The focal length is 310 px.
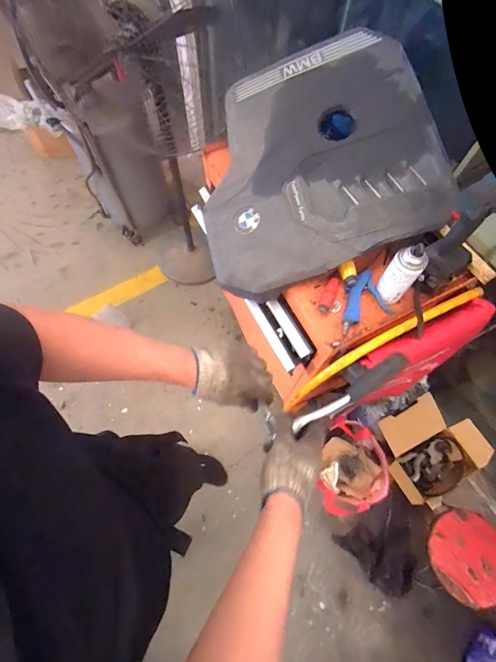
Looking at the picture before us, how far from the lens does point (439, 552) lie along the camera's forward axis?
1.140 meters

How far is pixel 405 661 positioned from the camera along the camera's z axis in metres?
1.282

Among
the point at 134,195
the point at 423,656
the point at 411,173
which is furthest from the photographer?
the point at 134,195

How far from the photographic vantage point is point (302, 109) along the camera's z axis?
72.8 cm

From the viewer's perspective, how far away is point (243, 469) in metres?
1.514

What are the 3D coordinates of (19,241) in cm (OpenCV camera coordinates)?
(-158.0, -62.2, 215.8)

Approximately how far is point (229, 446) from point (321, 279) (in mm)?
1115

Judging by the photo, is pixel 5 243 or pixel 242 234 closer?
pixel 242 234

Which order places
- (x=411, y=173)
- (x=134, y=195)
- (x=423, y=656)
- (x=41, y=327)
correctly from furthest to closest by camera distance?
(x=134, y=195)
(x=423, y=656)
(x=411, y=173)
(x=41, y=327)

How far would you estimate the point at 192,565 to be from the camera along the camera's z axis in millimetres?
1329

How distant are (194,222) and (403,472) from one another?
6.111ft

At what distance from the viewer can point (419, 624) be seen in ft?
4.318

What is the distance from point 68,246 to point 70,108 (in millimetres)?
1076

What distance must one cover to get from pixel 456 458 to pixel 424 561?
0.490 meters

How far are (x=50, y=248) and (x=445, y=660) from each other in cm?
303.6

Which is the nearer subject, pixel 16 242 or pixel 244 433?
pixel 244 433

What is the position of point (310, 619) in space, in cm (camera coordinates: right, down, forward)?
(26.8, 122.8, 132.6)

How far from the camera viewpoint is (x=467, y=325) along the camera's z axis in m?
0.708

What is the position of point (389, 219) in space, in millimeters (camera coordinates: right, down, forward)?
(306, -241, 672)

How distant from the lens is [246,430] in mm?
1584

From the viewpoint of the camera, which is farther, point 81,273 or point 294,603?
point 81,273

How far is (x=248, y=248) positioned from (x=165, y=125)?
138.3 centimetres

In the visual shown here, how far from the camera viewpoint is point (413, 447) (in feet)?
4.552
